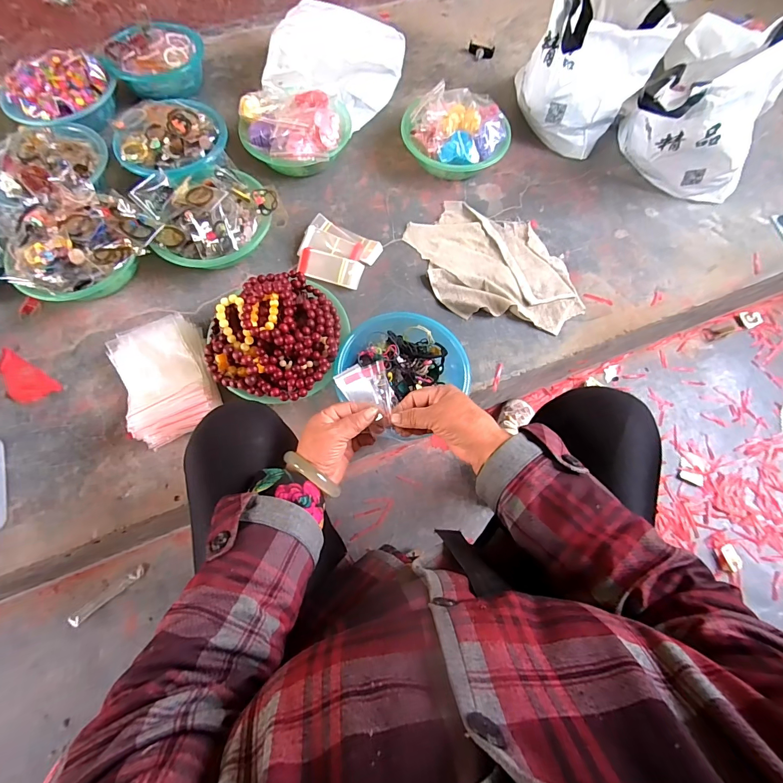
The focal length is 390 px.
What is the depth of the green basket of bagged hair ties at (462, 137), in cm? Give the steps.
Endpoints: (432, 88), (491, 166)
Real span ≈ 22.2 cm
Span in the image = √((491 - 432)² + (166 - 88)²) = 98 px
Depth = focal length · real span / span in the image = 390 · 22.2 / 98 = 88.3 cm
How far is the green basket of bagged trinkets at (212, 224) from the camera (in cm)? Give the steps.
Endpoints: (237, 168), (188, 268)
Real span ≈ 22.0 cm
Span in the image = √((237 - 188)² + (268 - 168)²) = 111 px
Depth = focal length · real span / span in the image = 390 · 22.0 / 111 = 77.3 cm
